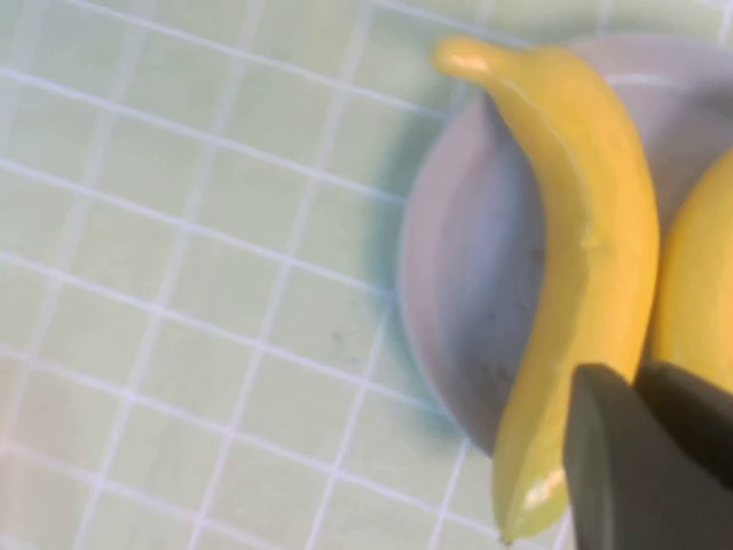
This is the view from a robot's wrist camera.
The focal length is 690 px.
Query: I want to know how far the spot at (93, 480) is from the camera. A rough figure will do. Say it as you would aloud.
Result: Thirty-three centimetres
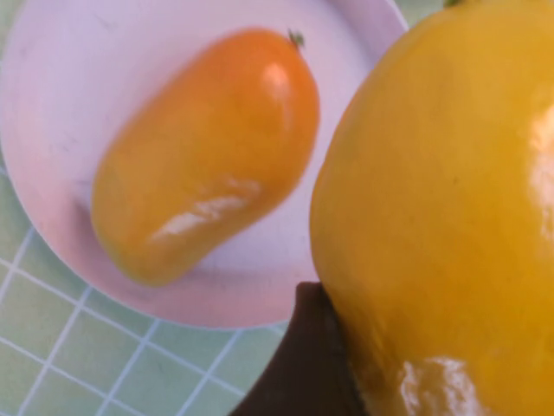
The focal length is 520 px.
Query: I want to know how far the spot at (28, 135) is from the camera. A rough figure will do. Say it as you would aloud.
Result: Twenty-four centimetres
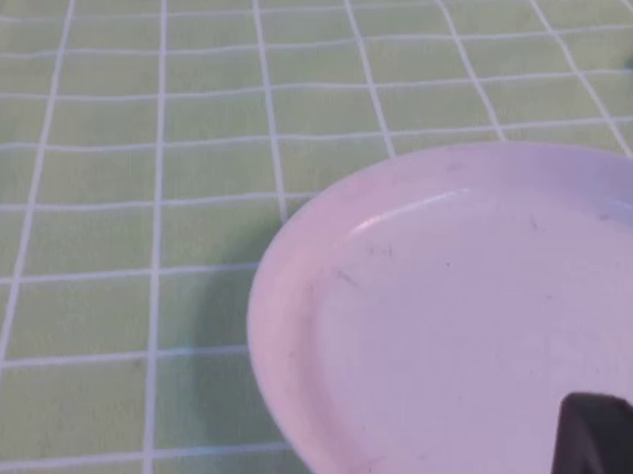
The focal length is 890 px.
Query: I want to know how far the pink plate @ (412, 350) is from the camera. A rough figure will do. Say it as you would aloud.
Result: Twenty-eight centimetres
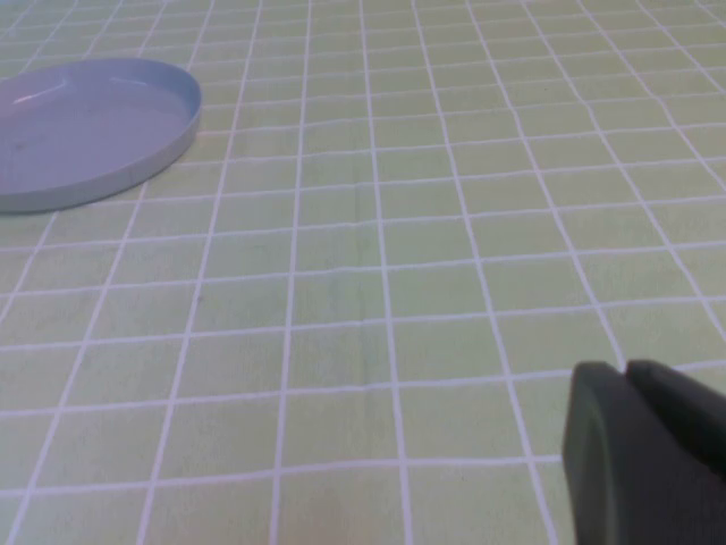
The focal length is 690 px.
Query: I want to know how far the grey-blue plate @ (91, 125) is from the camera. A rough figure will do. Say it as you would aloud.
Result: Fifty-two centimetres
